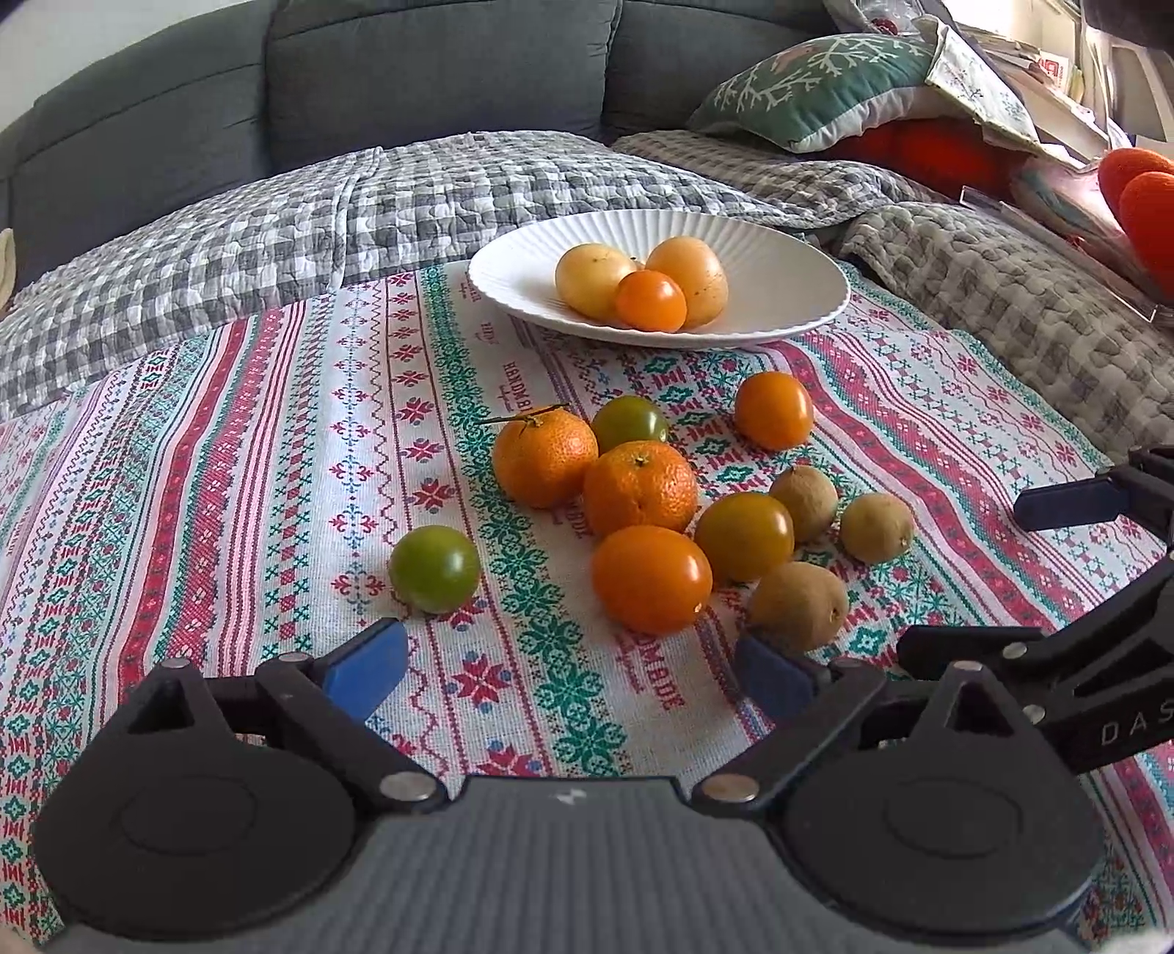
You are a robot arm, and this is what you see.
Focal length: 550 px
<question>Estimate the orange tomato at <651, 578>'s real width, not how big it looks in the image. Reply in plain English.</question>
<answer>The orange tomato at <651, 578> measures 3.5 cm across.</answer>
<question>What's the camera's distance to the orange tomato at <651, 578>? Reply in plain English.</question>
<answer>The z-distance from the camera to the orange tomato at <651, 578> is 14.7 cm.</answer>
